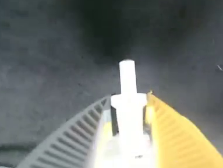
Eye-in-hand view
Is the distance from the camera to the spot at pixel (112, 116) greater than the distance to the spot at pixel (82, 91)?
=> Nope
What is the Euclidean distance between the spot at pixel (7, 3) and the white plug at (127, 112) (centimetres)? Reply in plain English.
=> Estimated: 6.7 centimetres.
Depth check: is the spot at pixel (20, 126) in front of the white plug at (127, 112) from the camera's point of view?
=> Nope
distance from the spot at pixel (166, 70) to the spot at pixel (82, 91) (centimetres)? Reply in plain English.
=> About 4.7 centimetres, straight-line.
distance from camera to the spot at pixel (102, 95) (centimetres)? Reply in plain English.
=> The depth is 14.6 centimetres.
